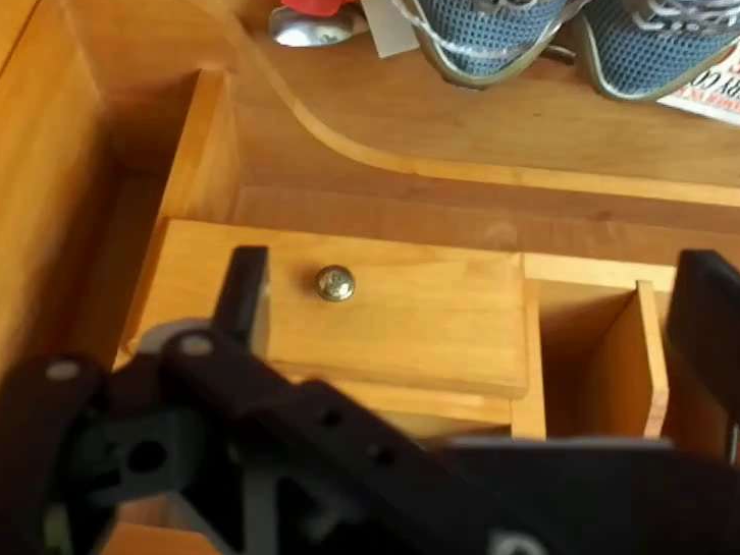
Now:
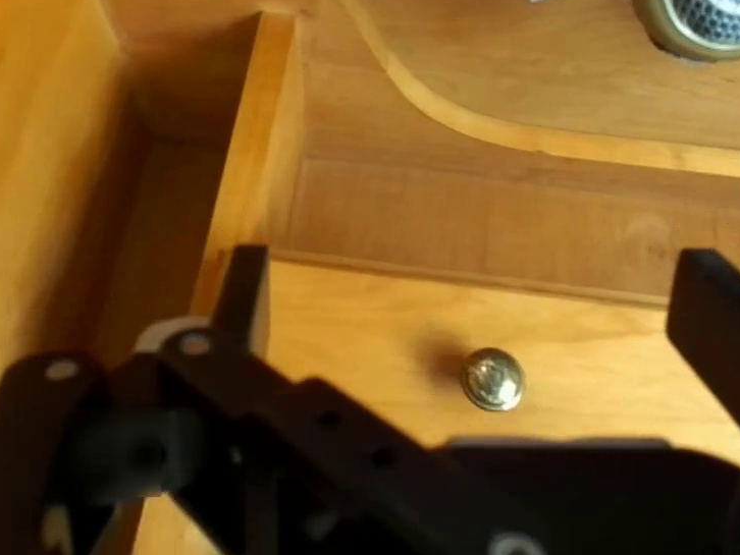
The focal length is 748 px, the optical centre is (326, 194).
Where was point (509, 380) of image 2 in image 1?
[345, 283]
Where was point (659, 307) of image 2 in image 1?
[451, 245]
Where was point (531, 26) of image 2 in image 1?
[388, 78]
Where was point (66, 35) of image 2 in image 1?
[63, 84]
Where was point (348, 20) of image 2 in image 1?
[261, 74]
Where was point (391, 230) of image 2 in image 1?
hidden
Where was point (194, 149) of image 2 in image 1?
[157, 180]
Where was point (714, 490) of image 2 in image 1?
on the gripper
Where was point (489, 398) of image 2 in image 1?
[330, 292]
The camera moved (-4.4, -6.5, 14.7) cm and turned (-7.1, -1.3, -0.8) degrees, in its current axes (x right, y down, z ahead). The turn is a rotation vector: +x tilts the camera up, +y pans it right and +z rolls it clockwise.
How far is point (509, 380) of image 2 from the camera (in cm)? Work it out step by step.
Same point in image 1: (345, 283)
Lens distortion: small
Without the rotation = (345, 283) rotated by (7.1, 1.3, 0.8) degrees = (361, 190)
Shift in y = 190 − 380 = -190 px
Pixels from centre = 190 − 194 = -4 px
Depth = (focal length × move down − pixels from centre × move ahead) / shift = (748 × (-6.5) − (-4) × 14.7) / (-190) = (-4862 − (-58.8)) / (-190) = -4803.2 / (-190) = 25.3 cm
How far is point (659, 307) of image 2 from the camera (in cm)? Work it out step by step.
Same point in image 1: (451, 245)
Lens distortion: small
Without the rotation = (451, 245) rotated by (7.1, 1.3, 0.8) degrees = (468, 154)
Shift in x = 468 − 659 = -191 px
Pixels from centre = 468 − 326 = 142 px
Depth = (focal length × move right − pixels from centre × move ahead) / shift = (748 × (-4.4) − 142 × 14.7) / (-191) = (-3291.2 − 2087.4) / (-191) = -5378.6 / (-191) = 28.2 cm
